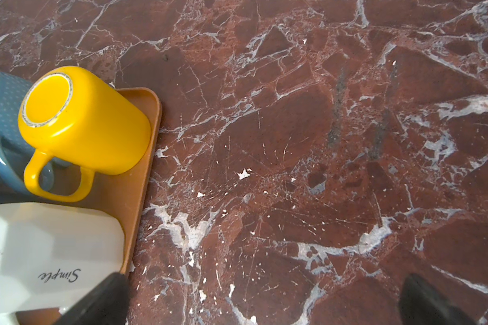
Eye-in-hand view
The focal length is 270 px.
(1) fingertips to the right of the white mug seen at <24, 256>? Answer in JSON.
Solution: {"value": true}
(2) gripper goes 4 in forward, fingertips short of the white mug seen at <24, 256>? Answer in JSON.
Solution: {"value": false}
